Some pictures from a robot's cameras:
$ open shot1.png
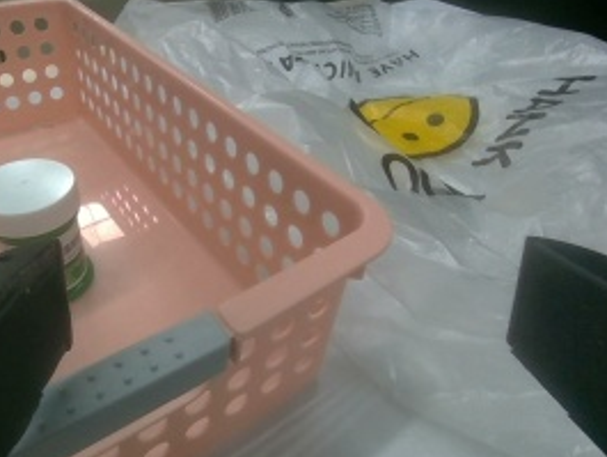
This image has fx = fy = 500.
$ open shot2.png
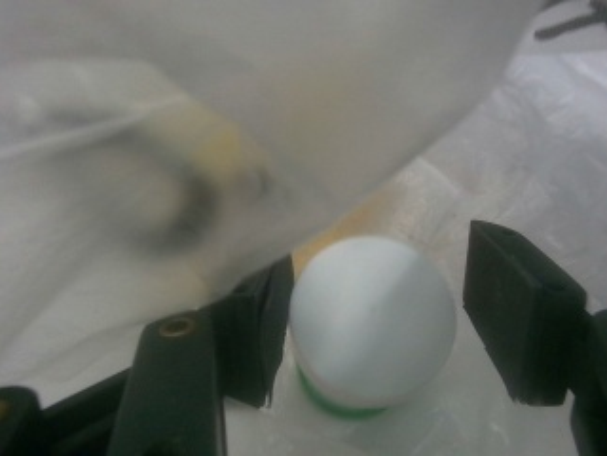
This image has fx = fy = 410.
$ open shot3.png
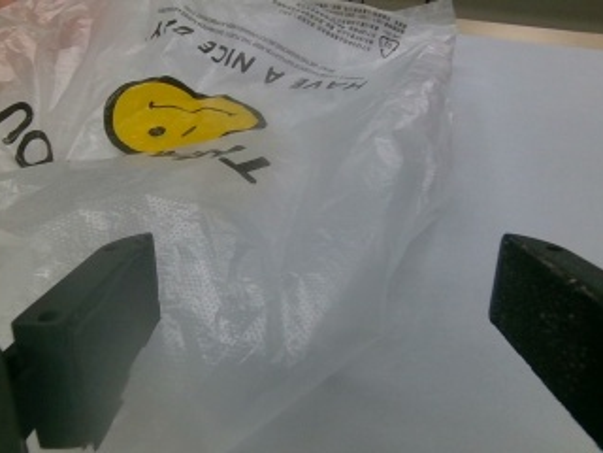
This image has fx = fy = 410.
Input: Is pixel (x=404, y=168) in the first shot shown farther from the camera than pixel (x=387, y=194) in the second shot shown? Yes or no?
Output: yes
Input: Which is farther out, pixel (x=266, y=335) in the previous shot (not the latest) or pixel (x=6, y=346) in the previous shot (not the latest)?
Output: pixel (x=6, y=346) in the previous shot (not the latest)
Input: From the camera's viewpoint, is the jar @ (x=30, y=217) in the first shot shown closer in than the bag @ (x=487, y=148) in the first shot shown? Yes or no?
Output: yes
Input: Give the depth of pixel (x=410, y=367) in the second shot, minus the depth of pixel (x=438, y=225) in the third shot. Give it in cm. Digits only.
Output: -14.7
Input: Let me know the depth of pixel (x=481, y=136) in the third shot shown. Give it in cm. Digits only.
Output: 26.7
